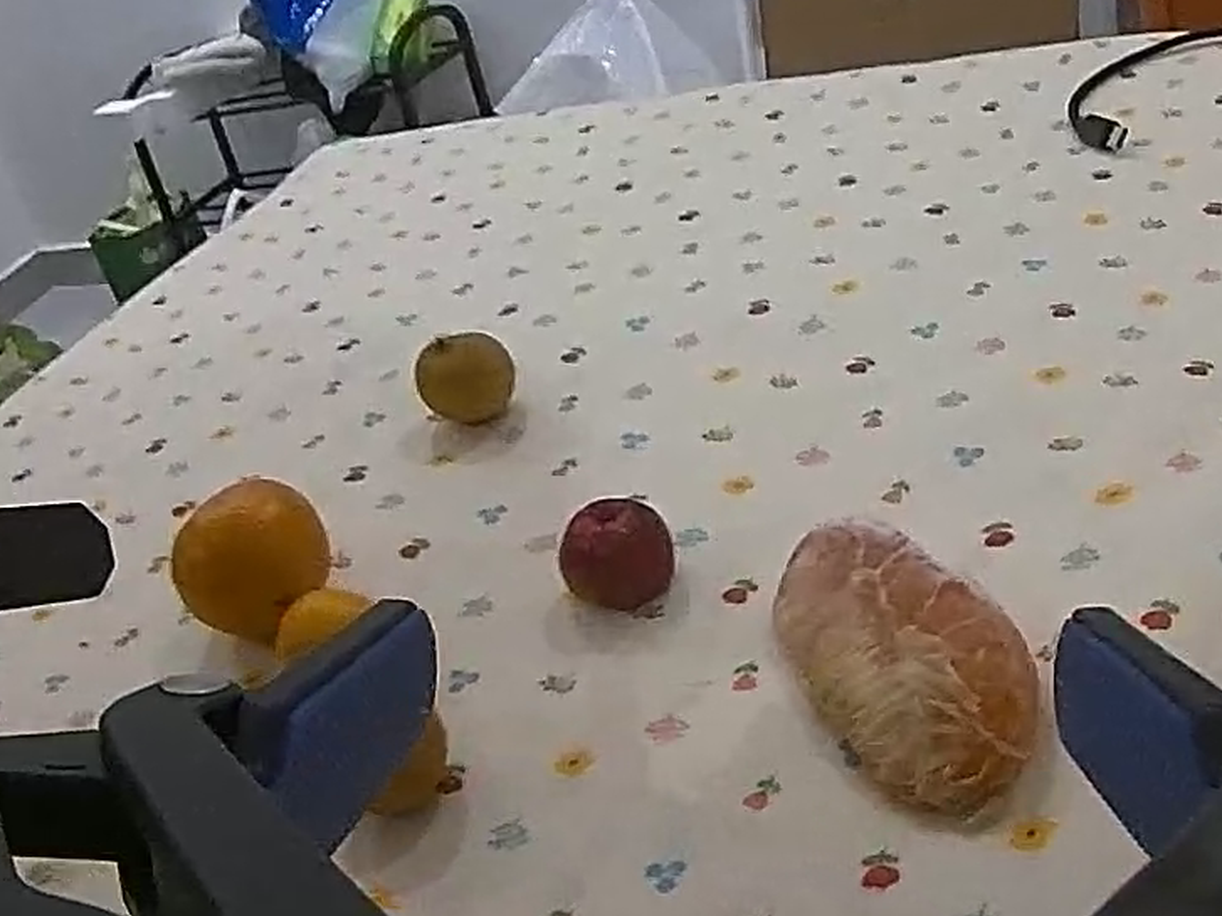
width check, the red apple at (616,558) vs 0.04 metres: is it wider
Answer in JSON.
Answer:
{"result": false}
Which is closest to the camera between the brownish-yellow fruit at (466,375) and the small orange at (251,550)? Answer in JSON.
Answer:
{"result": "small orange"}
